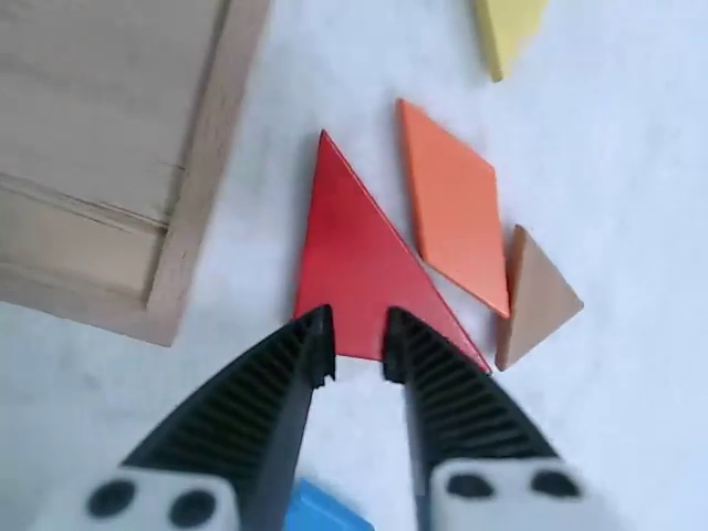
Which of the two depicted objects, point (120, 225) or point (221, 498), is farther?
point (120, 225)

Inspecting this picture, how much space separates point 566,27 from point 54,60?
0.481 feet

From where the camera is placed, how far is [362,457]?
6.79 inches

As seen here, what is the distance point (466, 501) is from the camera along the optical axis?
0.071 m

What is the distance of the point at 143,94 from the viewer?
0.474 feet

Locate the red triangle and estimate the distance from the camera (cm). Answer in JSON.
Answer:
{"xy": [352, 267], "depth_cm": 15.3}

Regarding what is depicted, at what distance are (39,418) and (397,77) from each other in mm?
160

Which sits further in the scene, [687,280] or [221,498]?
[687,280]

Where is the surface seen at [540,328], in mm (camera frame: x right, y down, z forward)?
(54, 19, 155)

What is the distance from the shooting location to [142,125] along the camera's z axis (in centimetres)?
14.6

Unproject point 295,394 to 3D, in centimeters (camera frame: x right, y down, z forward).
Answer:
(-1.4, 2.7, 10.3)

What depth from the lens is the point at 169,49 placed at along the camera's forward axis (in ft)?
0.466

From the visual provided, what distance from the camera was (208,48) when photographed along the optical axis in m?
0.143

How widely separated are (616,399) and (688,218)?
0.209 feet

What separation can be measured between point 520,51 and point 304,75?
0.063 m

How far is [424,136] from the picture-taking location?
0.482 ft

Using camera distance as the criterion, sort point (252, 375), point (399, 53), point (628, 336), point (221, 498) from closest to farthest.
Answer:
point (221, 498), point (252, 375), point (399, 53), point (628, 336)

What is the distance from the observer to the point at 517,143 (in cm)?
15.1
